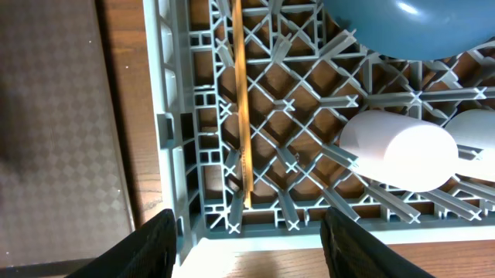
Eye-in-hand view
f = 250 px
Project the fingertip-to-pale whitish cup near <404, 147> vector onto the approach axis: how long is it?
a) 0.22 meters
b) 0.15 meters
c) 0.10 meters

c)

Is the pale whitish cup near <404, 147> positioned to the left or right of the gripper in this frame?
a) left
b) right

b)

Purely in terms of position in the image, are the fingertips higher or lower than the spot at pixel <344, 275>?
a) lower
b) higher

b)

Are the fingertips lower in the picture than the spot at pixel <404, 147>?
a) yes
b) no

a)

